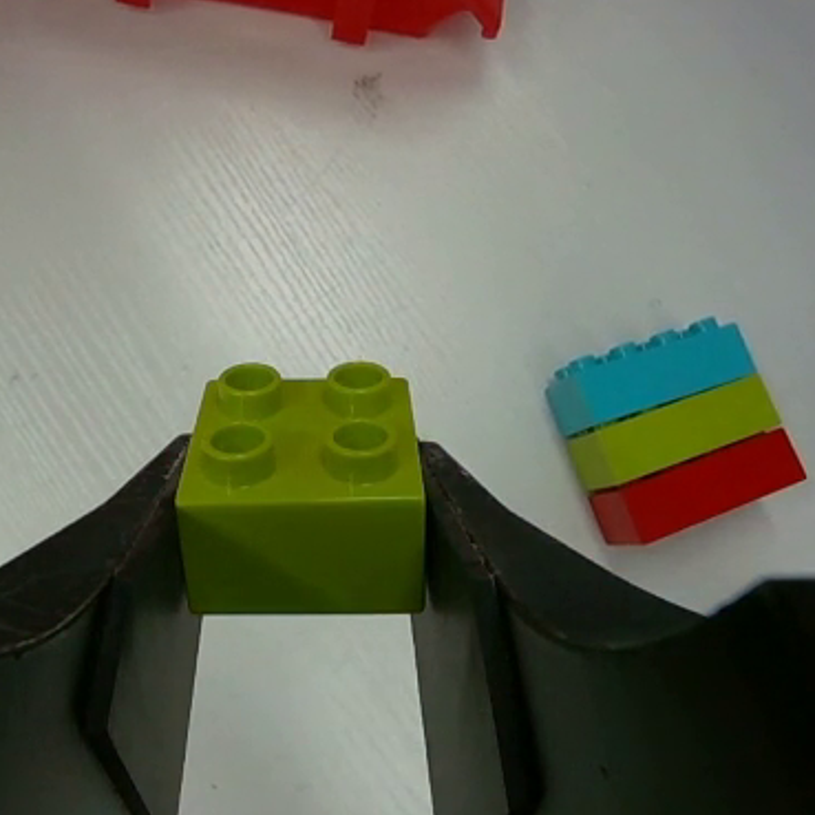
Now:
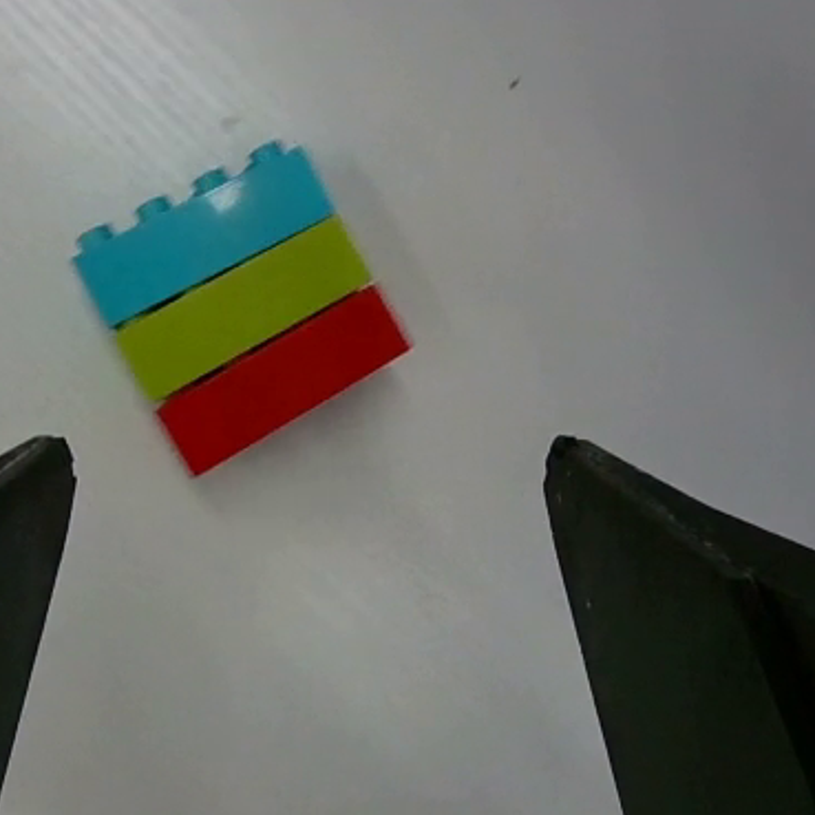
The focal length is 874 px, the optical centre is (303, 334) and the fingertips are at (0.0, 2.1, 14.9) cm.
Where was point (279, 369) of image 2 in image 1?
[709, 476]
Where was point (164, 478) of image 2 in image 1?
[586, 548]
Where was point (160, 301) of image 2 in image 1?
[625, 415]
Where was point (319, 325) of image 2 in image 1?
[739, 450]
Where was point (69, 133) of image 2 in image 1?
[538, 292]
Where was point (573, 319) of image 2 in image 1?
out of view
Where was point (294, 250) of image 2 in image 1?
[726, 394]
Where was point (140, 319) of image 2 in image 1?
[610, 425]
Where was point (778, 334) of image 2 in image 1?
out of view
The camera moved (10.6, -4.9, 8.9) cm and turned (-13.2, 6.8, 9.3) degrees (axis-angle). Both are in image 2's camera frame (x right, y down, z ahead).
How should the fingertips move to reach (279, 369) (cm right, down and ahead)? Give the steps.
Same point in image 1: (709, 476)
Lens distortion: small
Corrected for the turn = (709, 476) rotated by (13.2, -6.8, -9.3) degrees = (589, 216)
Shift in x = 589 - 279 = 310 px
Pixels from centre = 589 - 303 = 286 px
Depth = (focal length * move right - pixels from centre * move ahead) / shift = (874 * 10.6 - 286 * 8.9) / 310 = (9264.4 - 2545.4) / 310 = 6719 / 310 = 21.7 cm
Right of the camera = (x - centre x) * depth / focal length = (279 - 303) * 21.7 / 874 = -0.6 cm
Down from the camera = (y - centre y) * depth / focal length = (369 - 334) * 21.7 / 874 = 0.9 cm
From the fingertips = (right, down, depth) - fingertips = (-0.6, 0.9, 21.7) - (0.0, 2.1, 14.9) = (-0.6, -1.2, 6.8) cm
Between the fingers? no
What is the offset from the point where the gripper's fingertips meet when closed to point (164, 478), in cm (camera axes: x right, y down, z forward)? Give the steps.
Same point in image 1: (586, 548)
Lens distortion: small
Corrected for the turn = (586, 548) rotated by (13.2, -6.8, -9.3) degrees = (483, 302)
Shift in x = 483 - 164 = 319 px
Pixels from centre = 483 - 303 = 180 px
Depth = (focal length * move right - pixels from centre * move ahead) / shift = (874 * 10.6 - 180 * 8.9) / 319 = (9264.4 - 1602) / 319 = 7662.4 / 319 = 24.0 cm
Right of the camera = (x - centre x) * depth / focal length = (164 - 303) * 24.0 / 874 = -3.8 cm
Down from the camera = (y - centre y) * depth / focal length = (478 - 334) * 24.0 / 874 = 4.0 cm
From the fingertips = (right, down, depth) - fingertips = (-3.8, 4.0, 24.0) - (0.0, 2.1, 14.9) = (-3.8, 1.9, 9.1) cm
Between the fingers? no
